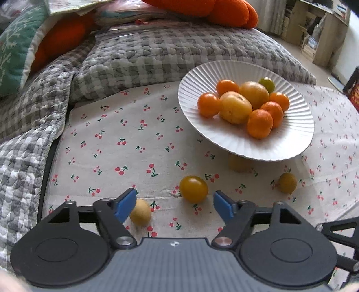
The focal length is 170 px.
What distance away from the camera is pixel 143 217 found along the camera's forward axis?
16.2 cm

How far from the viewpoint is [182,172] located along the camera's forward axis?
203 mm

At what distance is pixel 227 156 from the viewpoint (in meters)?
0.210

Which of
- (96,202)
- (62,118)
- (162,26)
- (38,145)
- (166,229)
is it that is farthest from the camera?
(162,26)

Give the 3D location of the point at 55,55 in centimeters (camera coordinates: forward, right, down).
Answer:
(31.6, -33.2, -27.4)

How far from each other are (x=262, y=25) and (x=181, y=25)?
80.90 inches

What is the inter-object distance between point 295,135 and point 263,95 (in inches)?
2.91

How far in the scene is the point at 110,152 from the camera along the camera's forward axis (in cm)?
22.5

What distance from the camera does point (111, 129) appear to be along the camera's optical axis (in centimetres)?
24.5

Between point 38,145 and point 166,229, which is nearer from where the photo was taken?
point 166,229

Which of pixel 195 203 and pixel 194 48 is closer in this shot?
pixel 195 203

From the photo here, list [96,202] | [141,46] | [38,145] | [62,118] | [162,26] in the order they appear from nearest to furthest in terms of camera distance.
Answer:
[96,202] → [38,145] → [62,118] → [141,46] → [162,26]

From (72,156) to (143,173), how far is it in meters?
0.124

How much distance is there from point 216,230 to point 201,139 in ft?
0.394

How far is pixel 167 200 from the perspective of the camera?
7.32 inches

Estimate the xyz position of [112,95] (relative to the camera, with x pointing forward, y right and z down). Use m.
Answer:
(0.283, -0.116, -0.108)

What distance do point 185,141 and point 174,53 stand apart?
174 mm

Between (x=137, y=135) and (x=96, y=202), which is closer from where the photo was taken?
(x=96, y=202)

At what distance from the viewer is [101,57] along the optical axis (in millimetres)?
264

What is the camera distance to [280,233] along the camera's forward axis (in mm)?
54

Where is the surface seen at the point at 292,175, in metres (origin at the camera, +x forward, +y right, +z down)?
(0.167, 0.145, 0.026)

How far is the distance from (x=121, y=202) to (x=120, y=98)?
21.8 centimetres

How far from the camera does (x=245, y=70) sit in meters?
0.258
